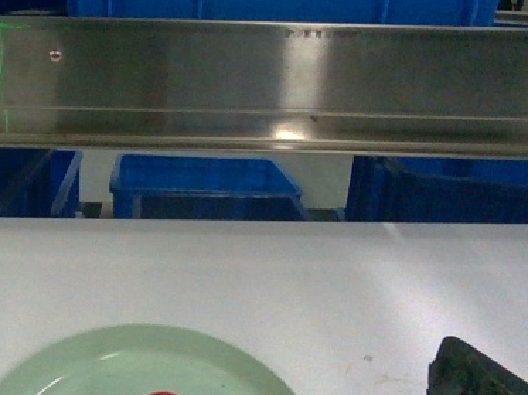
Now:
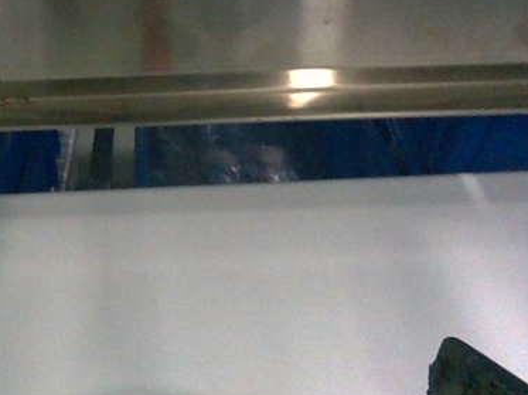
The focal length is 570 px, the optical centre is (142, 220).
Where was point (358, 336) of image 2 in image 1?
[304, 306]
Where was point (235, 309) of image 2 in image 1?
[211, 287]
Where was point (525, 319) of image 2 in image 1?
[429, 303]
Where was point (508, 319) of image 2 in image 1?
[417, 303]
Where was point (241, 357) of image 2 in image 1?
[215, 314]
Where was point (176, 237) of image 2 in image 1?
[166, 246]
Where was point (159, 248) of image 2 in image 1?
[153, 252]
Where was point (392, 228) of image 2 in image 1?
[331, 248]
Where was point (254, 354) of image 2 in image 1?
[225, 313]
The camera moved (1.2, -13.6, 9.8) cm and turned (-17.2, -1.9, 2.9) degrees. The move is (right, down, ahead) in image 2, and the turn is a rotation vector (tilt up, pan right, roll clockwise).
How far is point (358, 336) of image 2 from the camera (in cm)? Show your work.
Match in image 1: (304, 306)
Lens distortion: small
With the camera's turn undone = (304, 306) rotated by (17.2, 1.9, -2.9) degrees = (325, 125)
Shift in y = 125 - 336 = -211 px
Pixels from centre = 125 - 220 = -95 px
Depth = (focal length * move down - pixels from centre * move ahead) / shift = (570 * (-13.6) - (-95) * 9.8) / (-211) = (-7752 - (-931)) / (-211) = -6821 / (-211) = 32.3 cm
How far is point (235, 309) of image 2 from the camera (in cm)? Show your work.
Match in image 1: (211, 287)
Lens distortion: small
With the camera's turn undone = (211, 287) rotated by (17.2, 1.9, -2.9) degrees = (230, 110)
Shift in y = 110 - 309 = -199 px
Pixels from centre = 110 - 220 = -110 px
Depth = (focal length * move down - pixels from centre * move ahead) / shift = (570 * (-13.6) - (-110) * 9.8) / (-199) = (-7752 - (-1078)) / (-199) = -6674 / (-199) = 33.5 cm
